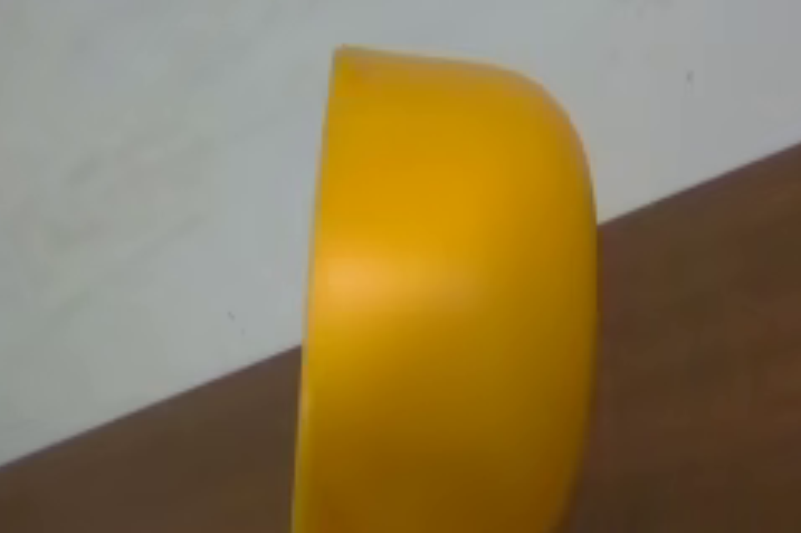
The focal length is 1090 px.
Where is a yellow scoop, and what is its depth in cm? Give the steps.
Position in the image: (450, 293)
Edges: (307, 344), (591, 366)
Span in the image = sqrt((591 - 307)**2 + (366 - 344)**2) = 285 px
Physical span ~ 2.6 cm
Depth = focal length * physical span / span in the image = 1090 * 2.6 / 285 = 9.9 cm
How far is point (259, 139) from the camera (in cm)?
51.0
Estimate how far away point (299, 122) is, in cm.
50.1
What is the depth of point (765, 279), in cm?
42.1
